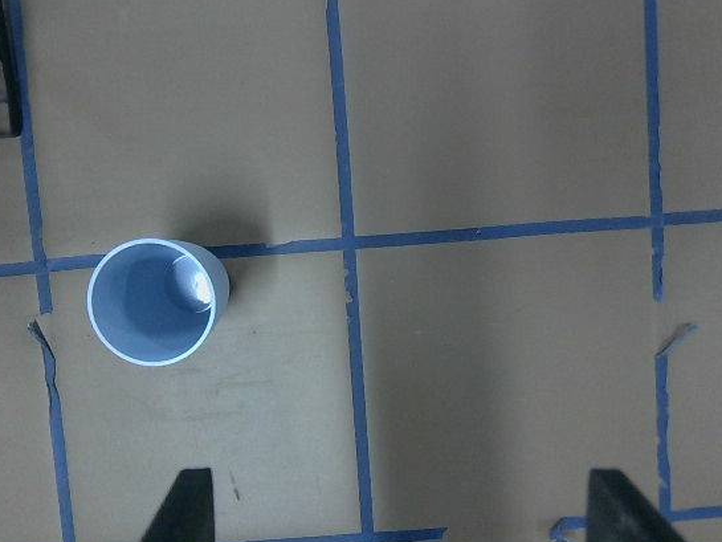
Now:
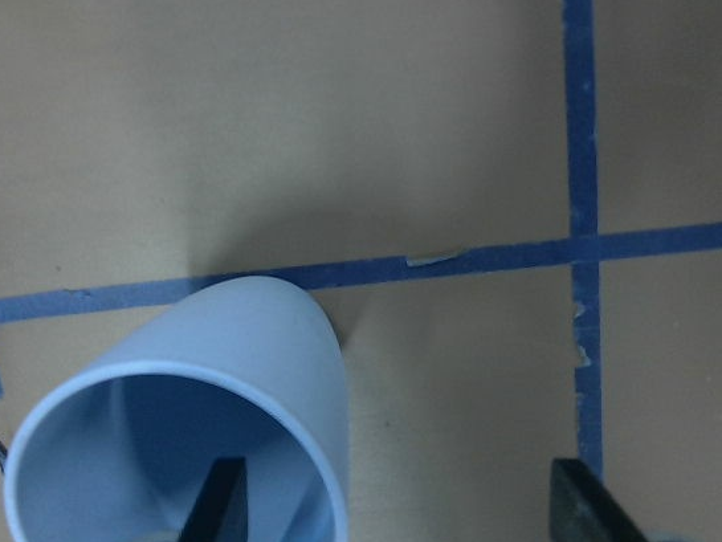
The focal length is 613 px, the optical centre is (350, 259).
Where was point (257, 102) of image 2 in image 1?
[199, 168]
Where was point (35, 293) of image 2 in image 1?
[79, 255]
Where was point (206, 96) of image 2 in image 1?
[175, 164]
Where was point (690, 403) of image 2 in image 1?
[403, 323]
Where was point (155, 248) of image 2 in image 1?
[143, 234]
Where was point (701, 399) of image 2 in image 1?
[408, 321]
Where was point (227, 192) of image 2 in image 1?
[181, 208]
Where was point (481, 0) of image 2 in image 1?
[298, 131]
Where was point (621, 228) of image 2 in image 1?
[364, 233]
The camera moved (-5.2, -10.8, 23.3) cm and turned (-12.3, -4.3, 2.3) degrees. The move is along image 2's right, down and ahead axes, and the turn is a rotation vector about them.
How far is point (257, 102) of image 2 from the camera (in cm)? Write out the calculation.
Same point in image 1: (199, 168)
Lens distortion: small
Without the rotation = (199, 168) rotated by (12.3, 4.3, -2.3) degrees = (234, 35)
Parallax in y = 35 - 102 = -67 px
Pixels from centre = 35 - 259 = -224 px
Depth = (focal length · move down - pixels from centre · move ahead) / parallax = (613 · (-10.8) - (-224) · 23.3) / (-67) = (-6620.4 - (-5219.2)) / (-67) = -1401.2 / (-67) = 20.9 cm
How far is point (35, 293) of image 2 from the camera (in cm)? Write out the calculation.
Same point in image 1: (79, 255)
Lens distortion: small
Without the rotation = (79, 255) rotated by (12.3, 4.3, -2.3) degrees = (124, 133)
Parallax in y = 133 - 293 = -160 px
Pixels from centre = 133 - 259 = -126 px
Depth = (focal length · move down - pixels from centre · move ahead) / parallax = (613 · (-10.8) - (-126) · 23.3) / (-160) = (-6620.4 - (-2935.8)) / (-160) = -3684.6 / (-160) = 23.0 cm
